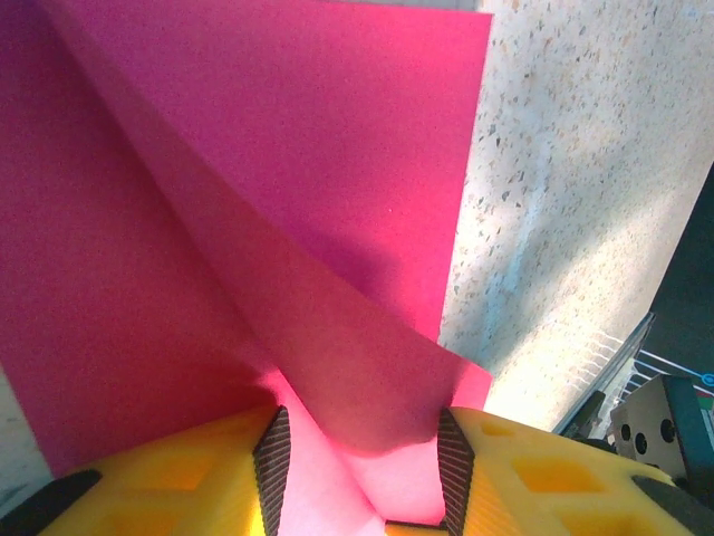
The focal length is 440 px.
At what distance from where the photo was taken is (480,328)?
160mm

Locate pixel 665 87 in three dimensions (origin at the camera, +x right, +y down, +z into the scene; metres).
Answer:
(0.159, -0.093, 0.222)

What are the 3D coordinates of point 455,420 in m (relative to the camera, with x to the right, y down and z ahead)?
(0.018, 0.028, 0.080)

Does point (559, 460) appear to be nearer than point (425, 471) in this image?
Yes

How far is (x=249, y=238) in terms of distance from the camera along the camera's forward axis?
6.7 centimetres

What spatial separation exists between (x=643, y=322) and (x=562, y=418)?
27.4 cm

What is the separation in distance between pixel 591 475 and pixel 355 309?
0.043 metres

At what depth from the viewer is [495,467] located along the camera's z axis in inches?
2.52

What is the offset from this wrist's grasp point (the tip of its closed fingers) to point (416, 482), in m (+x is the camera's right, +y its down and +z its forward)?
(0.015, 0.026, 0.028)

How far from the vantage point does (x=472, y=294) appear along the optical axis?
0.144m

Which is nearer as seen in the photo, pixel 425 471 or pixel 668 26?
pixel 425 471

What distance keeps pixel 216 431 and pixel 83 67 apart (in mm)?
59

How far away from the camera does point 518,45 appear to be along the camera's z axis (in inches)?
4.29

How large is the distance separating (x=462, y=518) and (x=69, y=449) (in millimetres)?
63

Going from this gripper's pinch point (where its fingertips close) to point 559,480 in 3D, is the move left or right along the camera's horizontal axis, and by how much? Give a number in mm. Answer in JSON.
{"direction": "right", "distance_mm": 29}

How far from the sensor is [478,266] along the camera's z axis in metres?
0.139

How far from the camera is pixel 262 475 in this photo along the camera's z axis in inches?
2.86

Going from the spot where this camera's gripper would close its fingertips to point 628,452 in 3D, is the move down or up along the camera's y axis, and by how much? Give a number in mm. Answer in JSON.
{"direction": "down", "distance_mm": 31}

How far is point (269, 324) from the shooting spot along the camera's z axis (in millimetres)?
77

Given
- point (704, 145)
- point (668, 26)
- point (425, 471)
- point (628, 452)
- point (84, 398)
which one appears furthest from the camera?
point (704, 145)

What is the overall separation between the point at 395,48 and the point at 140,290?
0.061 m

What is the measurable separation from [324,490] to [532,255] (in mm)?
115

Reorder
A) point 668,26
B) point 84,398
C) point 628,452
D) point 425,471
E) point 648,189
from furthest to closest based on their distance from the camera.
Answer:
point 648,189, point 668,26, point 628,452, point 425,471, point 84,398

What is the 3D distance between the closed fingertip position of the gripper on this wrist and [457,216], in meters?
0.061

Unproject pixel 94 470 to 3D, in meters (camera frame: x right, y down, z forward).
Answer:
(-0.039, 0.030, 0.064)

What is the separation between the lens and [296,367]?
84mm

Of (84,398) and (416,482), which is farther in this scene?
(416,482)
